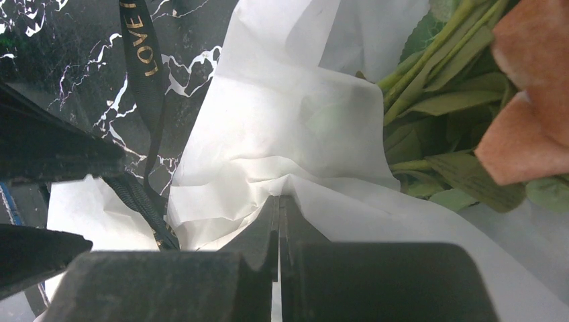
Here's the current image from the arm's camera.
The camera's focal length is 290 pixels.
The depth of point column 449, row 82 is 3.5 inches.
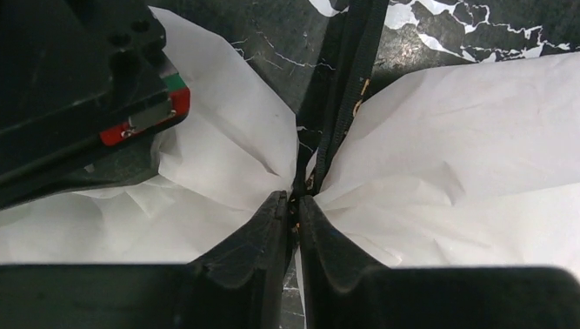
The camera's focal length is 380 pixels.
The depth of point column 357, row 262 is 3.2 inches.
